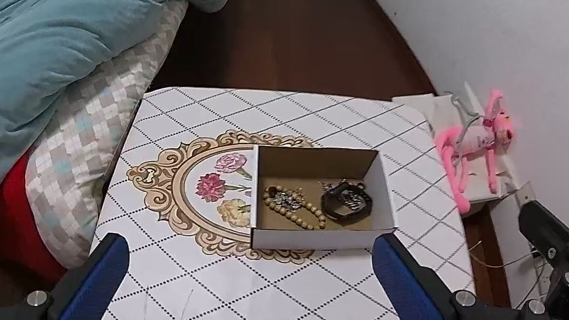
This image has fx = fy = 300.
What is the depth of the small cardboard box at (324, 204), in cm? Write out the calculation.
Physical span ≈ 13.8 cm
Edge pixels: (323, 249), (326, 147)
Apparent span = √((326 − 323)² + (249 − 147)²) = 102 px
Depth = focal length × physical span ÷ apparent span = 300 × 13.8 ÷ 102 = 40.6 cm
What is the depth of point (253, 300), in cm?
33.6
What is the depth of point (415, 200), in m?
0.424
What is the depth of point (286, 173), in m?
0.440
